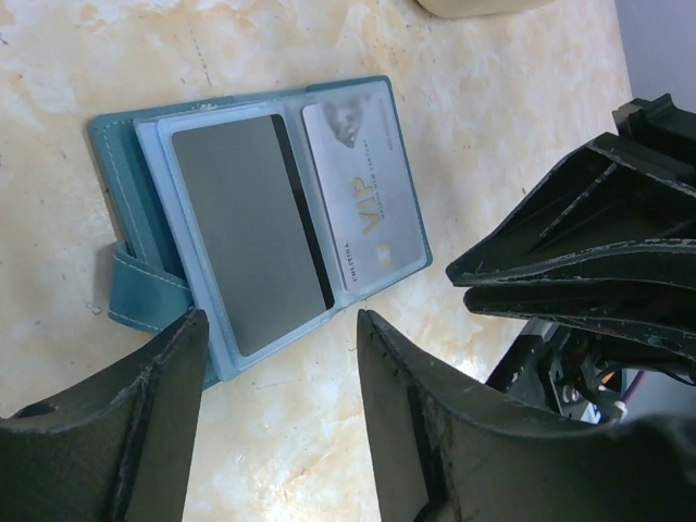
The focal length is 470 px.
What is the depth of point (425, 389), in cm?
8.5
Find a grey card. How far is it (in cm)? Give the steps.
Location: (236, 160)
Opposite edges: (224, 123), (287, 333)
Size in the image = √((287 - 224)² + (333 - 123)²) = 219 px
Physical size ≈ 8.5 cm
Distance = focal length × physical size / size in the image = 470 × 8.5 / 219 = 18.2 cm
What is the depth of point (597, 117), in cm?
44.0
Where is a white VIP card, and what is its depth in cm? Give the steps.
Location: (355, 136)
Opposite edges: (343, 92), (390, 283)
Size in the image = √((390 - 343)² + (283 - 92)²) = 197 px
Physical size ≈ 9.2 cm
Distance = focal length × physical size / size in the image = 470 × 9.2 / 197 = 21.9 cm
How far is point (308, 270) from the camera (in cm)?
19.9
